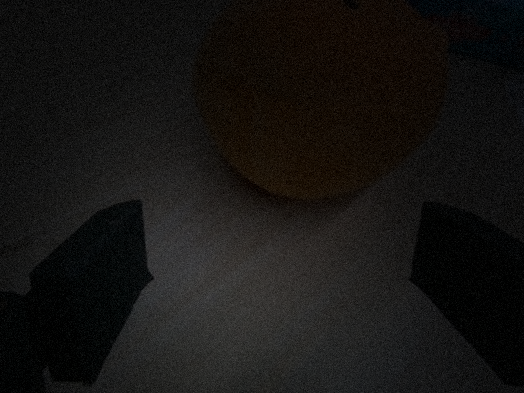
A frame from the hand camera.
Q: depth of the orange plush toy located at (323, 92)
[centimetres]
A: about 13.3 cm
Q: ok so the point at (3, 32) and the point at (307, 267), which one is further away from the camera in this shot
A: the point at (3, 32)
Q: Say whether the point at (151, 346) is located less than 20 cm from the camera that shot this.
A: yes
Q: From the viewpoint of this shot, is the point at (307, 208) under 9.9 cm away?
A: no
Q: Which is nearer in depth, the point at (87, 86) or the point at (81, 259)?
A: the point at (81, 259)
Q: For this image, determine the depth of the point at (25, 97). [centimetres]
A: about 23.3 cm
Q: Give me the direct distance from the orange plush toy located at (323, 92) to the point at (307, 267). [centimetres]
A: about 8.7 cm
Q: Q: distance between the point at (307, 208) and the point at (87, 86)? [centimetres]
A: about 18.0 cm
